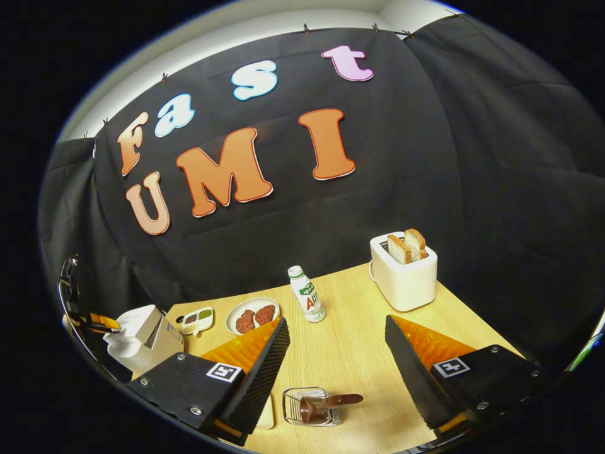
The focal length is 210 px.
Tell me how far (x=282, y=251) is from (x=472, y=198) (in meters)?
0.875

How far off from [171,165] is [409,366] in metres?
0.958

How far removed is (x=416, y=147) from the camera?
0.658 meters

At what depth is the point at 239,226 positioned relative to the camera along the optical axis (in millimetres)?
779

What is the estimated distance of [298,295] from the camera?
1.531 feet

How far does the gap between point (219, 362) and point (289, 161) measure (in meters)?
0.710

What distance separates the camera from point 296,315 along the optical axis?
549 mm

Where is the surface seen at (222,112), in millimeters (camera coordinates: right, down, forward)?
(-333, -503, 629)

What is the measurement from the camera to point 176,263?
0.849m

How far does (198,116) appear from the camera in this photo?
63.1cm

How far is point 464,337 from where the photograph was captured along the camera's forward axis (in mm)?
245

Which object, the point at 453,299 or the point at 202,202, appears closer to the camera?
the point at 453,299

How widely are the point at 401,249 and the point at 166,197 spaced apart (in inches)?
36.11

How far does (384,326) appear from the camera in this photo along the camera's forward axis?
1.273 feet

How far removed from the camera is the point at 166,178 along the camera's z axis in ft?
2.328

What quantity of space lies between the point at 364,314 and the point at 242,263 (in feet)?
1.862

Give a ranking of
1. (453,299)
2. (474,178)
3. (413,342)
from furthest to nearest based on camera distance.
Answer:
(474,178)
(453,299)
(413,342)

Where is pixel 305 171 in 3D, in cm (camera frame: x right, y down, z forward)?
(0.6, -22.8, 70.8)

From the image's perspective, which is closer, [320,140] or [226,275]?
[320,140]

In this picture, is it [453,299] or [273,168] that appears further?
[273,168]

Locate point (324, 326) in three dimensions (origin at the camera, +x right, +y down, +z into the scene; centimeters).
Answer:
(4.9, 29.1, 46.0)

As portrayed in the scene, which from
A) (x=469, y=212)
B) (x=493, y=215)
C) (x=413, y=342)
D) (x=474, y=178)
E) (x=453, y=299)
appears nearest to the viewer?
(x=413, y=342)

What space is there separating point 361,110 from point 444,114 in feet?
1.333
